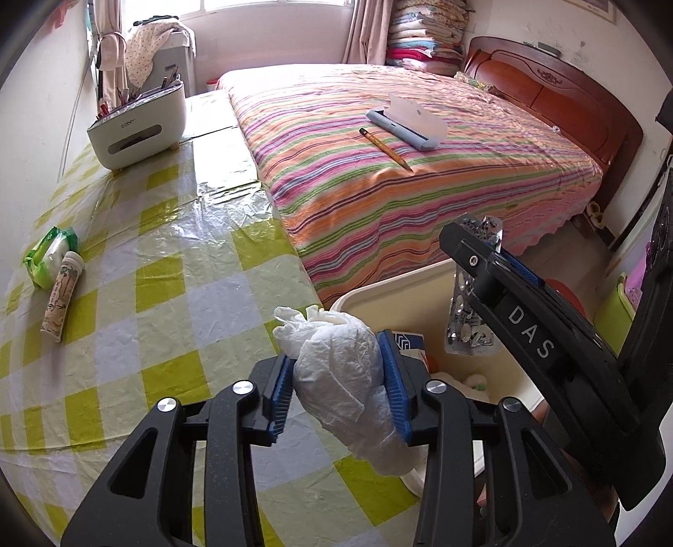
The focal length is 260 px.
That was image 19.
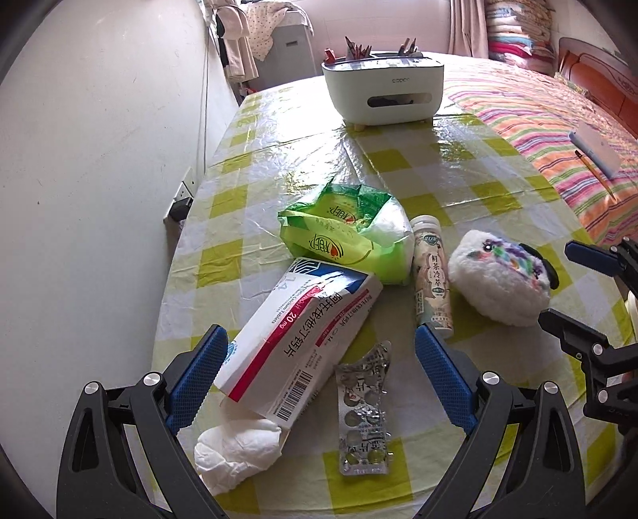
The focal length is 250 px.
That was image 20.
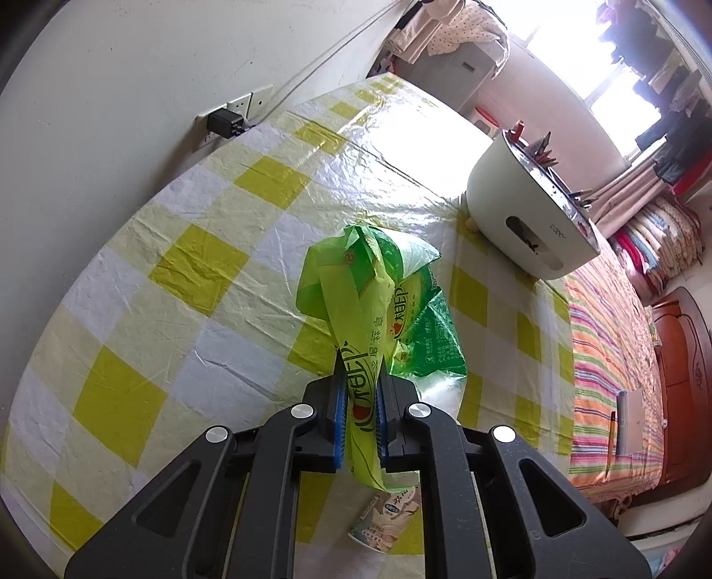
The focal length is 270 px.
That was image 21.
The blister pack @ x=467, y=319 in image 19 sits 13 cm from the camera.
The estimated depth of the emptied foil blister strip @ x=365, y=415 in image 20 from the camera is 15 cm.
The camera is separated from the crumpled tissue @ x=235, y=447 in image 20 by 12 cm.
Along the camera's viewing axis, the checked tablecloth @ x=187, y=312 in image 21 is 15 cm out.
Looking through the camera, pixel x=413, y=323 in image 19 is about 27 cm away.
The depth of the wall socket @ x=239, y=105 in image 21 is 47 cm.
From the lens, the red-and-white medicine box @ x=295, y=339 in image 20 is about 16 cm away.
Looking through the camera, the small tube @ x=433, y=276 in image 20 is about 17 cm away.
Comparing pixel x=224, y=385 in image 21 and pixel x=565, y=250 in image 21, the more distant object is pixel x=565, y=250 in image 21.
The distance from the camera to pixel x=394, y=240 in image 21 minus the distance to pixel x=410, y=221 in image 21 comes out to -17 cm.
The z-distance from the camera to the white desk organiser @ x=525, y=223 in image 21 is 27 cm.
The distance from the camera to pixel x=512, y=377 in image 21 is 25 cm.
